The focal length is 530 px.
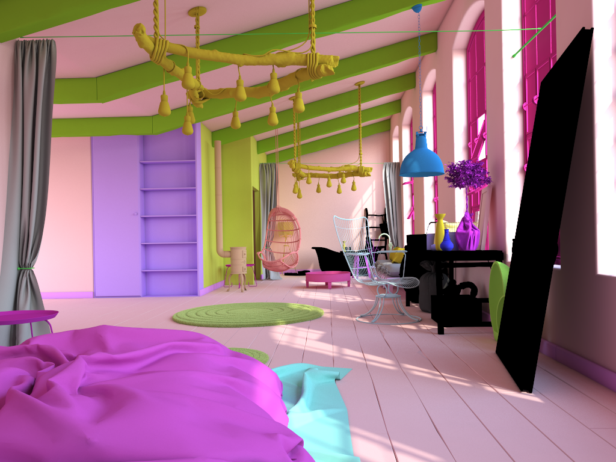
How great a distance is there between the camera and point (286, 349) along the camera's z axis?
4.66 meters

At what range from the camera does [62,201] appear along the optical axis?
925cm

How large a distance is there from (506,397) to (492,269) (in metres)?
1.97

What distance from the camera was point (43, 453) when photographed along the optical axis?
166cm

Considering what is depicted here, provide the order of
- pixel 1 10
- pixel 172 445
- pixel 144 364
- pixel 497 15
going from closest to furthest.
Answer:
pixel 172 445 < pixel 144 364 < pixel 1 10 < pixel 497 15

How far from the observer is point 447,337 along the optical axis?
509 cm

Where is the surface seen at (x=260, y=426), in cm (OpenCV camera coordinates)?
(-19, 76, 214)

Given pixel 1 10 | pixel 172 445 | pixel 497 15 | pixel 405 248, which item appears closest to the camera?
pixel 172 445

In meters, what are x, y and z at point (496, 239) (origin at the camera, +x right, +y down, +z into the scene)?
(1.96, 0.02, 5.54)

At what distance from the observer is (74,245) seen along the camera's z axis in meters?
9.24

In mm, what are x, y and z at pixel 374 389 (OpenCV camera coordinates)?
(427, 979, 3429)

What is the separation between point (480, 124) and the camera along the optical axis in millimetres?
7302

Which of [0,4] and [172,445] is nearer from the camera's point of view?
[172,445]

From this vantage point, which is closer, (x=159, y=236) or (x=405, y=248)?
(x=405, y=248)

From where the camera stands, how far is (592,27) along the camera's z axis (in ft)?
11.5

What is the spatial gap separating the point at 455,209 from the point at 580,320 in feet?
12.2

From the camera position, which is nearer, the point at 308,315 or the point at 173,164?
the point at 308,315

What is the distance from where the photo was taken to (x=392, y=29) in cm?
762

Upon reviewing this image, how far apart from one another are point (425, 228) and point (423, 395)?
6.62m

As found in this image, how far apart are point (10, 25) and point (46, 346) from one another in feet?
9.97

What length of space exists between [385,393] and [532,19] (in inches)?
151

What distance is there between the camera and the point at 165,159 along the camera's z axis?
942 centimetres

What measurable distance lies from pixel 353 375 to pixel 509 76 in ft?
11.2
